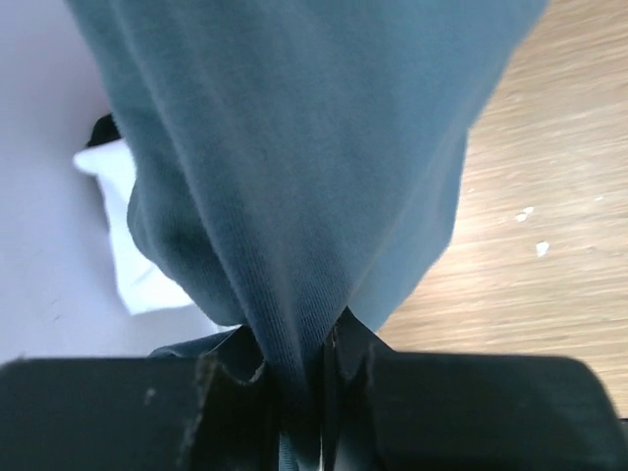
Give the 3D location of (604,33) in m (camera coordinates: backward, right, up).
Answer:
(-0.344, 0.261, 0.184)

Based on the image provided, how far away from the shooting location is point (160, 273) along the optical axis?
0.37 meters

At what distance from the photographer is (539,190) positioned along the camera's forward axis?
1.279 feet

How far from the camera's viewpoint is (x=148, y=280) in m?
0.38

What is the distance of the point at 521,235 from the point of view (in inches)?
15.94

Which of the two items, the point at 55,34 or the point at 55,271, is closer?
the point at 55,271

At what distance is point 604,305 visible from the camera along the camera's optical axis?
411 millimetres

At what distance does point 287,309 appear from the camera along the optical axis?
0.09 m

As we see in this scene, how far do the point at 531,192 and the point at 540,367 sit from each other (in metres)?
0.41

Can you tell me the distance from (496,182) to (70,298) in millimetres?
418

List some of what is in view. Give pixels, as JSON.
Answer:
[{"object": "blue cloth", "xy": [293, 167]}]

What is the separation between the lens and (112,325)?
0.37 meters

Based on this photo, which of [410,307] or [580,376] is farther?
[410,307]

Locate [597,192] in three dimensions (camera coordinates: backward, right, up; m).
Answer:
(-0.381, 0.282, 0.045)

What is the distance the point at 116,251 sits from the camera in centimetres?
37.6

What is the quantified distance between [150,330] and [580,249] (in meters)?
0.47

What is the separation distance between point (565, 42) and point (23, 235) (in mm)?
495

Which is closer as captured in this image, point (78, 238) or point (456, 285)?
point (78, 238)
